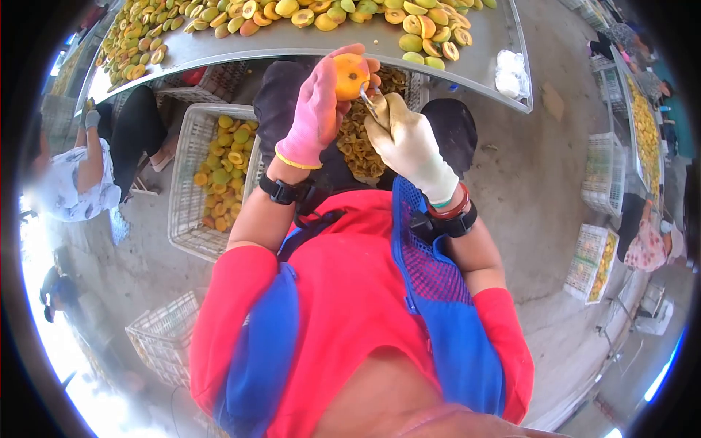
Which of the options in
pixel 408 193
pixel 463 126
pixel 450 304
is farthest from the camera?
pixel 463 126

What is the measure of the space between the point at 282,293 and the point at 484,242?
0.960 feet

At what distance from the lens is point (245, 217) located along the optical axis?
31.7cm

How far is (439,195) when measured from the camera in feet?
0.90

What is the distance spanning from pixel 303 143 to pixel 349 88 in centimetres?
9.1

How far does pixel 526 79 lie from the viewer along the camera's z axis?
0.40 metres

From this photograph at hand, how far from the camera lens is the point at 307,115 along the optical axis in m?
0.24

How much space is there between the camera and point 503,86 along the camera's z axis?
1.477 ft

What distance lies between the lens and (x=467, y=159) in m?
0.51

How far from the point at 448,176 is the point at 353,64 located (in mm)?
186

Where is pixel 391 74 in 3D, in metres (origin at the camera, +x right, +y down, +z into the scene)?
(0.131, -0.600, 0.798)

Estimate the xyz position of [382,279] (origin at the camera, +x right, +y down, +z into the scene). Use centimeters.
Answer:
(2.4, 6.9, 23.9)

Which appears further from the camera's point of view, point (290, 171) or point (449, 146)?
point (449, 146)

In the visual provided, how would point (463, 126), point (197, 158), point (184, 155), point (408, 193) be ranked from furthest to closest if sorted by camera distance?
1. point (197, 158)
2. point (184, 155)
3. point (463, 126)
4. point (408, 193)

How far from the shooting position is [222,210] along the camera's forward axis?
2.805 ft

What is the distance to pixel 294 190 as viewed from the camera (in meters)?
0.33

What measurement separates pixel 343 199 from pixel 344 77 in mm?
236

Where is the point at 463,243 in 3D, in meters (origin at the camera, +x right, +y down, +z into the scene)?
(0.155, 0.040, 0.308)

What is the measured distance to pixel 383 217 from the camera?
14.31 inches

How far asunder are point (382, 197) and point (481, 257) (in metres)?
0.22

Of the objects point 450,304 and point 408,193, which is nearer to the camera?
point 450,304

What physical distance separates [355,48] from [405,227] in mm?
270
